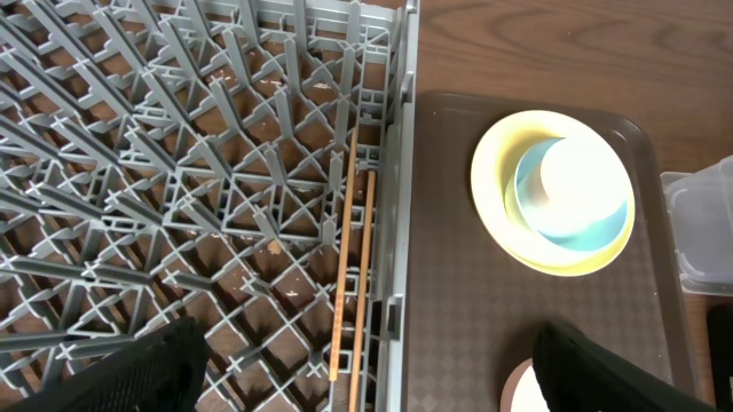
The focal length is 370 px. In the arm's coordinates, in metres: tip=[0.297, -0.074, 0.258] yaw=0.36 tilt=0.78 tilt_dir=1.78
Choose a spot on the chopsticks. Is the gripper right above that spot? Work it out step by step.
Chopsticks: at (343, 263)
Where the gripper would land: (326, 329)
Error right in the image ≈ 0.011 m
Error up in the image ≈ 0.058 m
Image right, in the arm's axes = (cos(yaw), sin(yaw)) = (cos(0.36), sin(0.36)) = (0.936, 0.352)
Image up, in the arm's axes = (-sin(yaw), cos(yaw)) = (-0.352, 0.936)
Move = error right × image right + error up × image up = 0.011 × (0.936, 0.352) + 0.058 × (-0.352, 0.936) = (-0.010, 0.058) m
Goal = tip + move = (0.297, -0.074) + (-0.010, 0.058) = (0.287, -0.016) m
Length of the move = √((-0.010)² + 0.058²) = 0.059 m
Lined up (within 0.02 m)? 0.059 ≥ 0.02, so no
